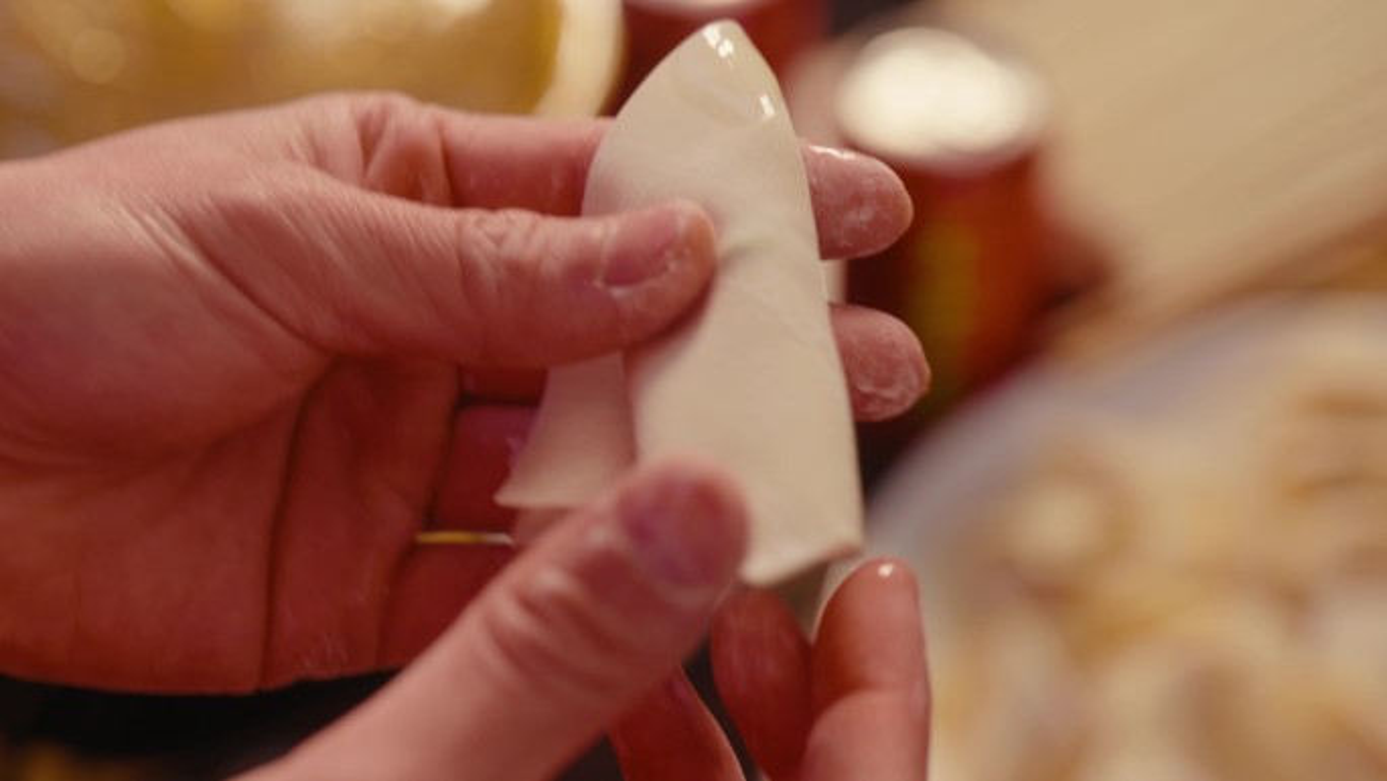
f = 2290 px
Input: Figure out whether the spot at pixel (80, 571) or the wonton wrapper near (737, 331) is nearer the camera.
Output: the wonton wrapper near (737, 331)
Input: whether the spot at pixel (477, 455) is farther from the viewer than the spot at pixel (532, 55)
Output: no
Input: i need the depth for the spot at pixel (694, 262)
Output: approximately 0.353 m
Input: Any idea how far the spot at pixel (532, 55) is from the wonton wrapper near (737, 331)?
Output: approximately 0.174 m
